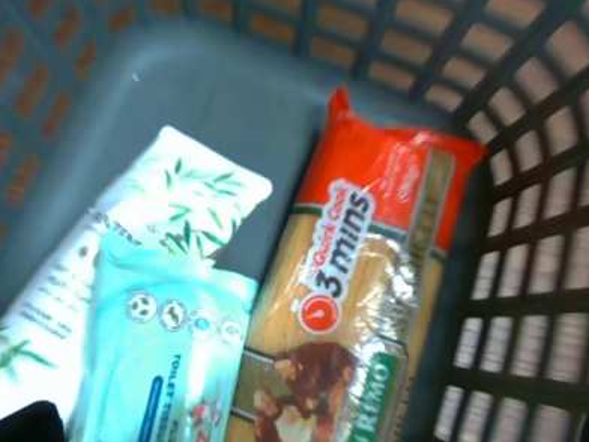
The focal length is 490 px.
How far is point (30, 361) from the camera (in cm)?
20.2
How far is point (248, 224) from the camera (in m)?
0.266
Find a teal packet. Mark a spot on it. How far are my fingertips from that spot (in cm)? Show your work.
Where the fingertips would meet: at (309, 430), depth ≈ 9.5 cm
Teal packet: at (170, 310), depth ≈ 22.6 cm
Forward = object depth - fingertip depth = 22.6 - 9.5 = 13.1 cm
Right of the fingertips ≈ -6.6 cm
Down from the fingertips ≈ -0.9 cm
Distance = √(forward² + right² + down²) = √(13.1² + (-6.6)² + (-0.9)²) = 14.7 cm
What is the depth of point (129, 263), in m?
0.226
